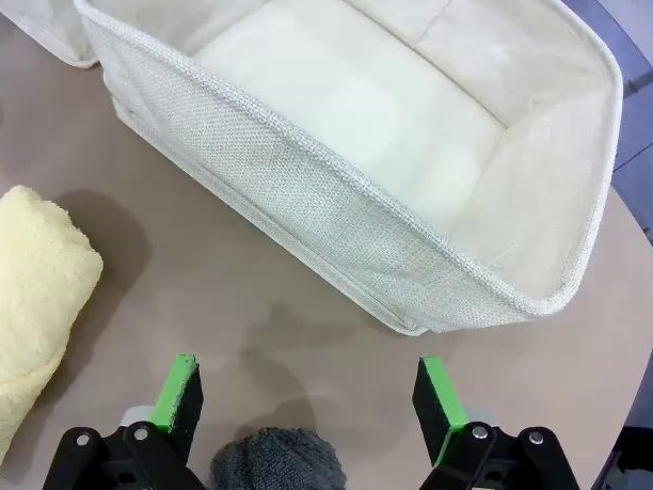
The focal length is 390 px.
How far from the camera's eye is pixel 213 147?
17.3cm

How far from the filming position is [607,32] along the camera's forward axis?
1.855 meters

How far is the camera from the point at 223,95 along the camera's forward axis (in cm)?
13.2

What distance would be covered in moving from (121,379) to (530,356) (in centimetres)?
30.8

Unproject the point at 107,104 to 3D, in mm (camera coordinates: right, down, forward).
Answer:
(-159, -104, 238)

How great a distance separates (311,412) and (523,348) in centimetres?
17.7

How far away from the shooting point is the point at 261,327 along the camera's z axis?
0.787ft

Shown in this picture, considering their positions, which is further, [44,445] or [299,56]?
[299,56]

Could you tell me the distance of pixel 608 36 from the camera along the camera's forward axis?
1.844 metres

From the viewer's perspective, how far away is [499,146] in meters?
0.297

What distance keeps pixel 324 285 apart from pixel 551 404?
229mm

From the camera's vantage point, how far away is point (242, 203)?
23.6cm

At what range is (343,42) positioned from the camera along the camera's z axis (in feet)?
0.934

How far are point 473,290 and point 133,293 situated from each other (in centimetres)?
19.9

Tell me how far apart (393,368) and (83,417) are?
216 mm

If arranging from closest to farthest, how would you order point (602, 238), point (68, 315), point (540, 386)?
1. point (68, 315)
2. point (540, 386)
3. point (602, 238)

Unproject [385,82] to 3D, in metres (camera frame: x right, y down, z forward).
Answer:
(0.047, -0.129, 0.287)

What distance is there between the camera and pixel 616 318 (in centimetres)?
31.1

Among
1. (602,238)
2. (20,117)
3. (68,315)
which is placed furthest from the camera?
(602,238)

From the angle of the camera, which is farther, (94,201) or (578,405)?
(578,405)

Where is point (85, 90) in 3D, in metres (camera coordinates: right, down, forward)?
(-0.180, -0.118, 0.236)

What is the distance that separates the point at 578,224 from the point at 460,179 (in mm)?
138

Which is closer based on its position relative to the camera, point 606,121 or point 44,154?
point 606,121
